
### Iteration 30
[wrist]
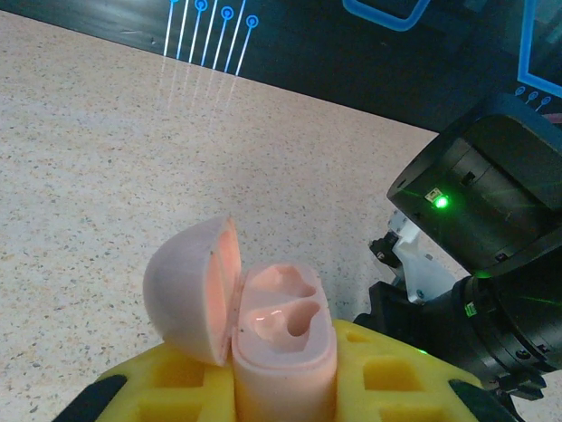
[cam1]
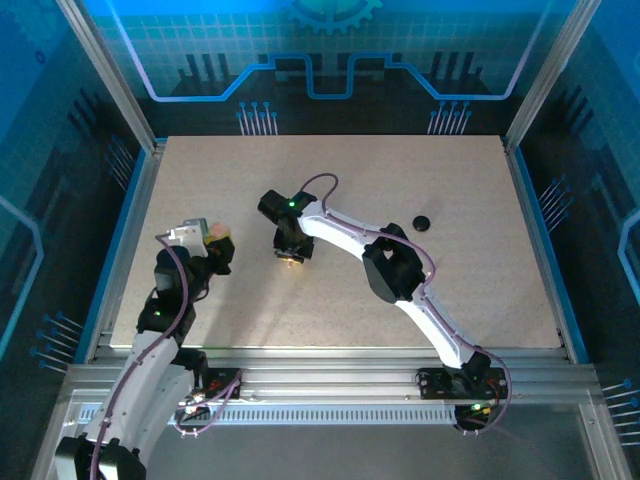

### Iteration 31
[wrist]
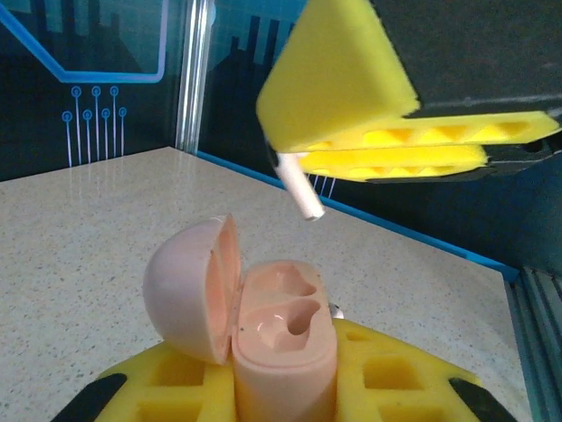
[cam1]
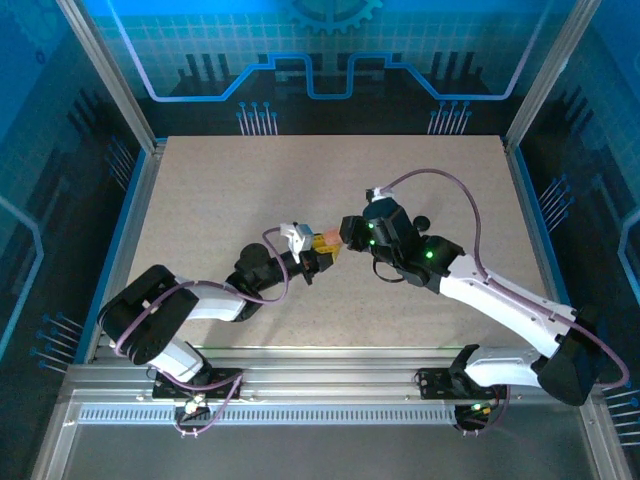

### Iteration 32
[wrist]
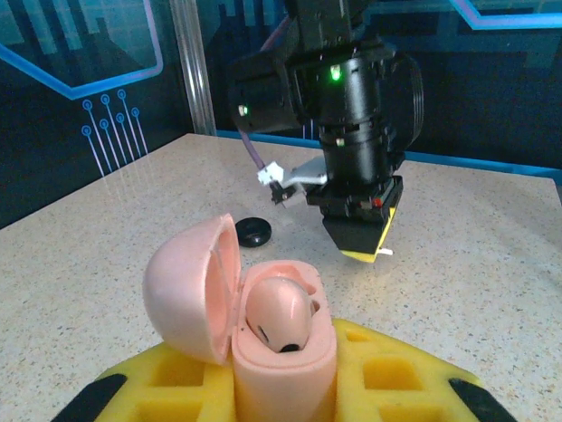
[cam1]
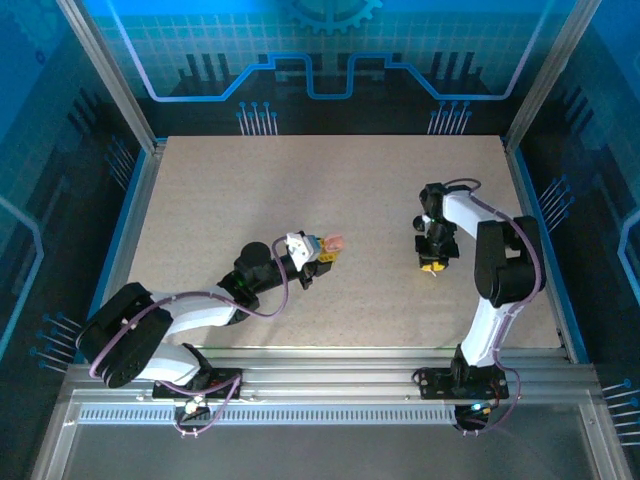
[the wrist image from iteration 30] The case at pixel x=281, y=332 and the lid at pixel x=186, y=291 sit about 0.023 m from each other.
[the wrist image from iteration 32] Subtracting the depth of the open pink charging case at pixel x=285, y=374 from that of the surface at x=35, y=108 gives 0.465 m.
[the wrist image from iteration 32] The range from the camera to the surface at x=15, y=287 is 0.394 m.
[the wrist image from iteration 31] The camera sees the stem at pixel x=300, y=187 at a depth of 0.090 m.
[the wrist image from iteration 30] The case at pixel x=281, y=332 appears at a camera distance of 0.072 m.
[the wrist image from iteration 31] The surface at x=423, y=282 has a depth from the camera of 0.493 m.
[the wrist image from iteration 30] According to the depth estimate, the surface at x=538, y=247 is 0.145 m from the camera.
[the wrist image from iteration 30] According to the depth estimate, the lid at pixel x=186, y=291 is 0.059 m from the camera.
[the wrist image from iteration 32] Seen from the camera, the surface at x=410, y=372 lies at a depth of 0.066 m.
